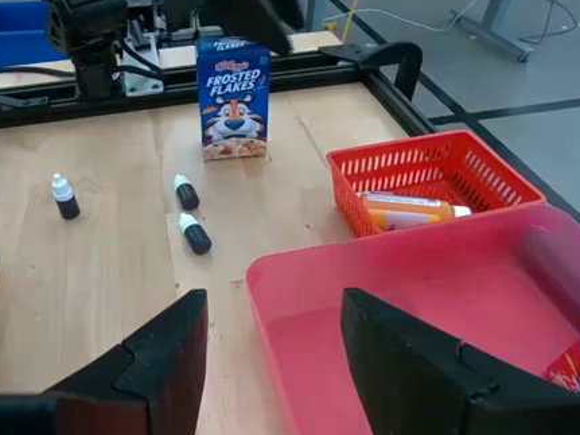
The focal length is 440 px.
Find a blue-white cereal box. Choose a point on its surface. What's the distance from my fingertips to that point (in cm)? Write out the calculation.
Where the fingertips would meet: at (273, 305), depth ~ 10.9 cm
Blue-white cereal box: at (232, 97), depth ~ 44.5 cm
Ahead = object depth - fingertip depth = 44.5 - 10.9 = 33.6 cm
Right of the fingertips ~ -0.9 cm
Down from the fingertips ~ -15.5 cm
Total distance = sqrt(ahead**2 + right**2 + down**2) = sqrt(33.6**2 + (-0.9)**2 + (-15.5)**2) = 37.0 cm
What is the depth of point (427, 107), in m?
2.167
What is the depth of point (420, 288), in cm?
36.2
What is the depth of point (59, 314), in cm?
35.8
